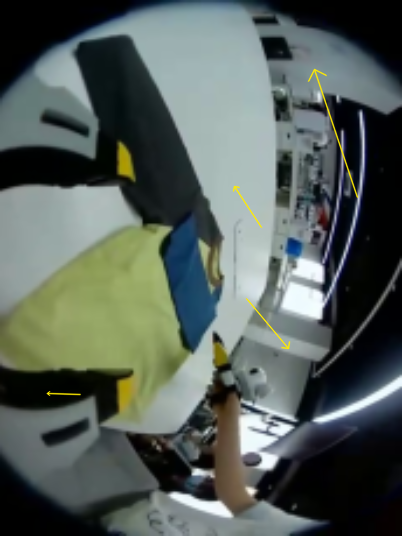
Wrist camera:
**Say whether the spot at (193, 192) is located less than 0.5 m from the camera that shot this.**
Yes

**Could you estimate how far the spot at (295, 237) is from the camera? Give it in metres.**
2.323 m

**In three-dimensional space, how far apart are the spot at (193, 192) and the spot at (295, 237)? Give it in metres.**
2.491 m

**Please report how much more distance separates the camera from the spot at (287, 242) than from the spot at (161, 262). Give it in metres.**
2.242 m

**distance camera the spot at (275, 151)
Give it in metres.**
0.719 m

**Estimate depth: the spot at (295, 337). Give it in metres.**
3.845 m

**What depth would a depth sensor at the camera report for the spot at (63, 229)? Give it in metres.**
0.125 m

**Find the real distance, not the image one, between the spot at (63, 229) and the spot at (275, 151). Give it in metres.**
0.997 m

